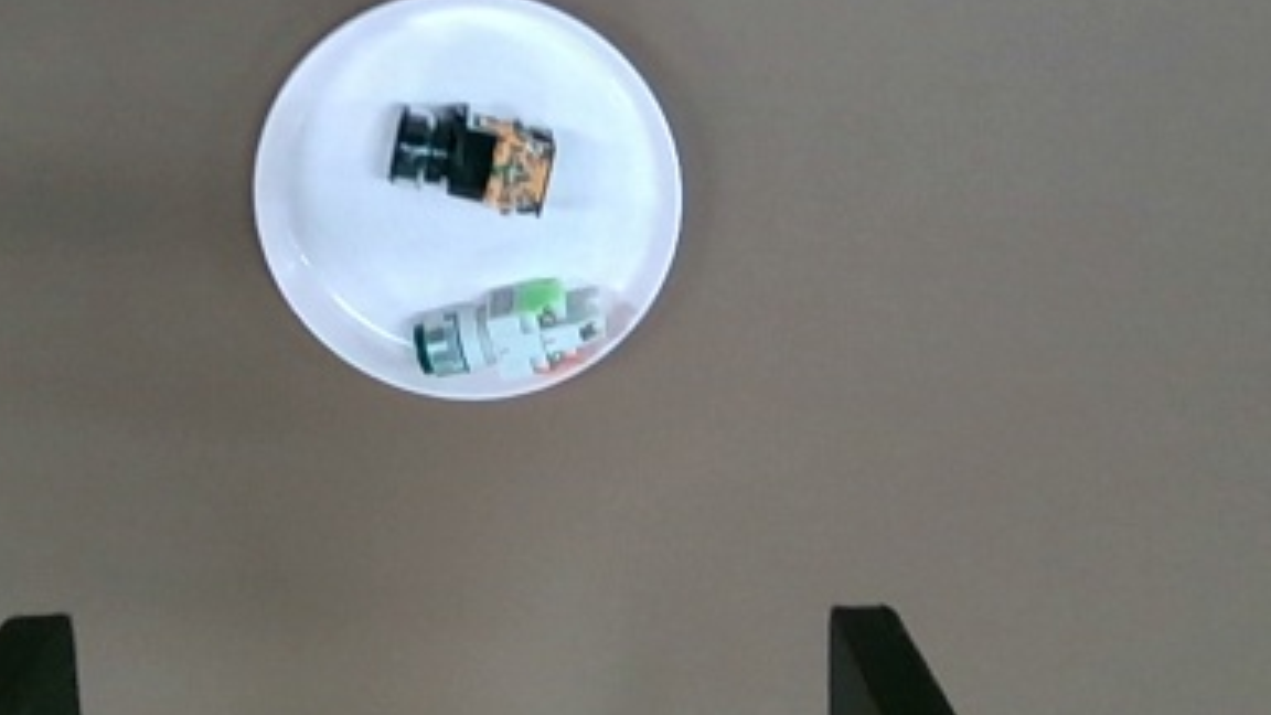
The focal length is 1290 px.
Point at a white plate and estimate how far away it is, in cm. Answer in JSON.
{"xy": [372, 249], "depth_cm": 57.5}
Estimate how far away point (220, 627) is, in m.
0.630
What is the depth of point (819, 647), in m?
0.630
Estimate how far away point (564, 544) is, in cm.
61.6
